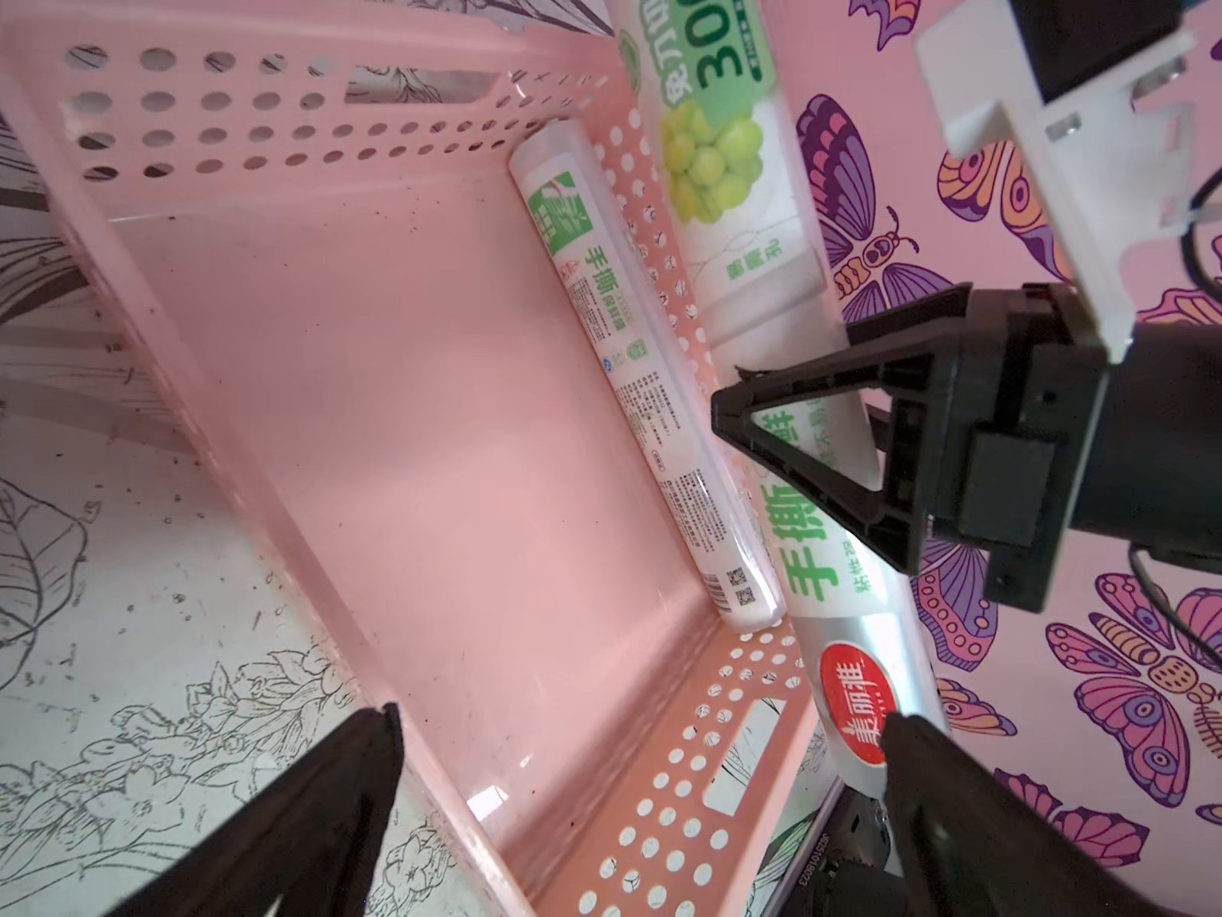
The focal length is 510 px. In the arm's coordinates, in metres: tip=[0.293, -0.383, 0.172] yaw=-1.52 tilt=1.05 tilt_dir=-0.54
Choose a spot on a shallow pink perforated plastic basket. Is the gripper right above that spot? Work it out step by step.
Shallow pink perforated plastic basket: pixel (307, 246)
Spot straight below the gripper: (363, 689)
Error right in the image: about -0.051 m
Error up in the image: about 0.163 m
Image right, in the arm's axes = (cos(yaw), sin(yaw)) = (cos(-1.52), sin(-1.52)) = (0.051, -0.999)
Image up, in the arm's axes = (-sin(yaw), cos(yaw)) = (0.999, 0.051)
Move = error right * image right + error up * image up = -0.051 * (0.051, -0.999) + 0.163 * (0.999, 0.051) = (0.160, 0.059) m
Goal = tip + move = (0.293, -0.383) + (0.160, 0.059) = (0.453, -0.324) m
Distance to move = sqrt(0.160^2 + 0.059^2) = 0.171 m
Lined up (within 0.02 m)? 0.171 >= 0.02, so no
